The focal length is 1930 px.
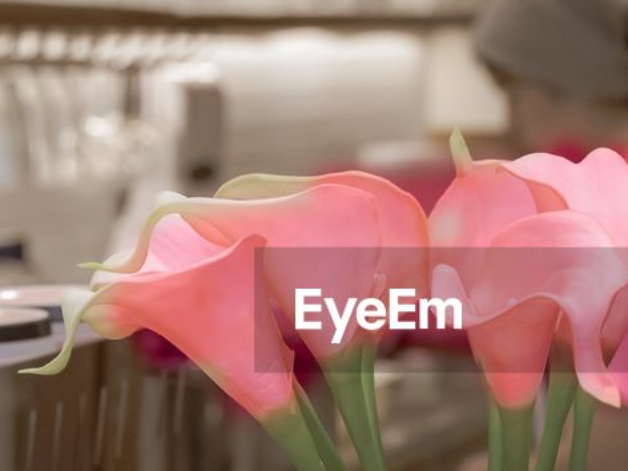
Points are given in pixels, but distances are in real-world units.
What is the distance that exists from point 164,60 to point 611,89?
1.56m

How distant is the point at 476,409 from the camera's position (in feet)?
11.5

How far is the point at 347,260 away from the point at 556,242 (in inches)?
2.8

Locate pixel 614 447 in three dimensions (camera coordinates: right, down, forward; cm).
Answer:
(40, 28, 255)

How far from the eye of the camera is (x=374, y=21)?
531 cm

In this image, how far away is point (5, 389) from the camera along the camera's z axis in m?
0.90

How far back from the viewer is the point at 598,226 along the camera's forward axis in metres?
0.62

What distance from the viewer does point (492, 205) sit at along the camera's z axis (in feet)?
2.11

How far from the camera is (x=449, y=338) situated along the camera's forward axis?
3.32 metres

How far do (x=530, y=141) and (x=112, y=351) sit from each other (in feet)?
6.67

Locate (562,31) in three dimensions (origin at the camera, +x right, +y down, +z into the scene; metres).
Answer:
(0.39, -0.33, 3.07)

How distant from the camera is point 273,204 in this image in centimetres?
62

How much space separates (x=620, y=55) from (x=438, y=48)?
321cm

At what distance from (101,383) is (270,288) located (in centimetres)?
39

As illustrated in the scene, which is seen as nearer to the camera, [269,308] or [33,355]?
[269,308]

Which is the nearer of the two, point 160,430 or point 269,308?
point 269,308

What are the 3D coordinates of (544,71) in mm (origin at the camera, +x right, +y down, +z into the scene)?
(360, -257, 3007)

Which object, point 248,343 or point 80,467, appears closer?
point 248,343

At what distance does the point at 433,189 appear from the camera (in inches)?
133

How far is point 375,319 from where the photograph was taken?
65 centimetres

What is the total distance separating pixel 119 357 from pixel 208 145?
9.19 ft
